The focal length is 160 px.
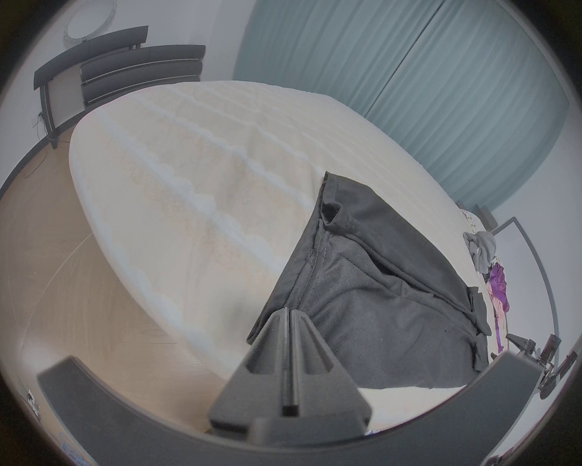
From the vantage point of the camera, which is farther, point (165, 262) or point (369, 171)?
point (369, 171)

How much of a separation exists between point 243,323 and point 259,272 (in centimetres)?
3.5

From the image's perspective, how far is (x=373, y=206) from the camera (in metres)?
0.18

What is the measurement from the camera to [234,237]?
0.371 ft

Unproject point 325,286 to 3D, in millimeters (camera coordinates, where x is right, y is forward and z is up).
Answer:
(26, 111, -39)

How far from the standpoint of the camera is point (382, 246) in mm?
139

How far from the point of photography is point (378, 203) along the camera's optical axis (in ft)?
0.59

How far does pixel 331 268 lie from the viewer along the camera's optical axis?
4.76 inches

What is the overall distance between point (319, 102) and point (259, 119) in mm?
540

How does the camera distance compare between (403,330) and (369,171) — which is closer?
(403,330)

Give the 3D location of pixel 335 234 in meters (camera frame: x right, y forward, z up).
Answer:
(0.040, 0.138, -0.001)

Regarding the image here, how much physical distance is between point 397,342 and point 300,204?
166 millimetres

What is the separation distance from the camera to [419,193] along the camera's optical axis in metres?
0.40

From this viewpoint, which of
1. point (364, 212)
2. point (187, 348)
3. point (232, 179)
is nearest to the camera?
point (187, 348)

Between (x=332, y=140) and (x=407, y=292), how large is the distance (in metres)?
0.32

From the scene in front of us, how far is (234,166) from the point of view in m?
0.15

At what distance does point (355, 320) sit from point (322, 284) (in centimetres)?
3.8

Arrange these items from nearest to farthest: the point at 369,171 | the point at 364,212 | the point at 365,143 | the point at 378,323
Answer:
the point at 378,323 < the point at 364,212 < the point at 369,171 < the point at 365,143

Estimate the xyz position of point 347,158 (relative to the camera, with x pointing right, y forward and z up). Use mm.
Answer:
(112, 280, 147)

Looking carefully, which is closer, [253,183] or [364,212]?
[253,183]

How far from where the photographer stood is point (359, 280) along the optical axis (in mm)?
122

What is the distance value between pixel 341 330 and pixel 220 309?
3.28 inches

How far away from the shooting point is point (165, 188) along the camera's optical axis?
10.7 cm
